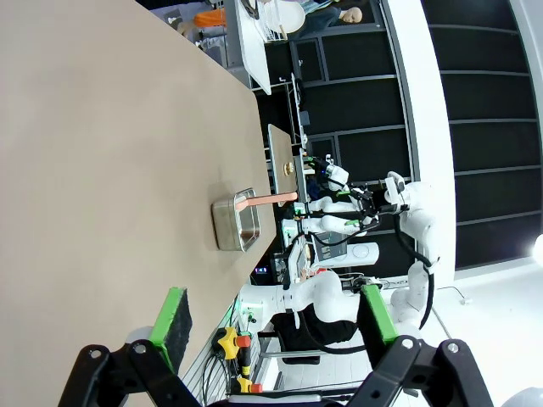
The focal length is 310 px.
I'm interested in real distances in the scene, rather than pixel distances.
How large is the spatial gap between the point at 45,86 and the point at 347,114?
389.6cm

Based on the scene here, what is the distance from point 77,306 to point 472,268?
15.005 ft

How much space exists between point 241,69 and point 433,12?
376.8 cm

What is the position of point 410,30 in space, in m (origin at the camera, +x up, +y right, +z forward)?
(2.355, 1.850, 3.311)

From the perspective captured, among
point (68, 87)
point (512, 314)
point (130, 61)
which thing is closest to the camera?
point (68, 87)

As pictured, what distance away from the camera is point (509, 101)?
317.1cm

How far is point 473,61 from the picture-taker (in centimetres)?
320.1

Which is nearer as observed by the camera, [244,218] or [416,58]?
[244,218]

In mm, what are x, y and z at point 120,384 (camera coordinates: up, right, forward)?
(-61, -52, 86)

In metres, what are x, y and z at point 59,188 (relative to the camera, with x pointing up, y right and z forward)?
(0.019, -0.201, 0.246)

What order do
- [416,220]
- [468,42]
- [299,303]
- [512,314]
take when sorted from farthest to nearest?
[468,42], [512,314], [299,303], [416,220]

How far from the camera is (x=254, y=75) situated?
1251 mm

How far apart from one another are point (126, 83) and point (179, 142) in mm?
164

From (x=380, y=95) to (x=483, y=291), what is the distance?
290.6 cm

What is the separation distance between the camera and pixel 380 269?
3.981 meters

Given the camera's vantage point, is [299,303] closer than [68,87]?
No

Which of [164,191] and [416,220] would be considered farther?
[416,220]

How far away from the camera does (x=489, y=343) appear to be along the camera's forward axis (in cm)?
239.9

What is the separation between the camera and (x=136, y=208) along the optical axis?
37.2 centimetres

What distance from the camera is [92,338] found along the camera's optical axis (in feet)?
0.840

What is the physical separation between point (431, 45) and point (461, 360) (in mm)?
4411

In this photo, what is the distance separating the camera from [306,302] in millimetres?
1120

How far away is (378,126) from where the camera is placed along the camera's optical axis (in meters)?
3.717
